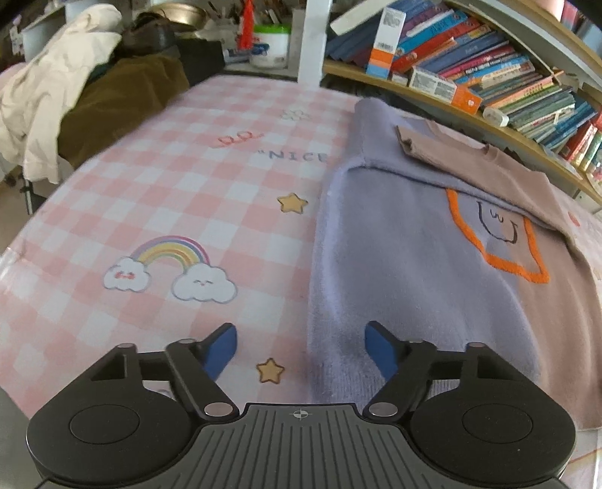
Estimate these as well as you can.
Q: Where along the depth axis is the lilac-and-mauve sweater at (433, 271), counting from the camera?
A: roughly 19.8 centimeters
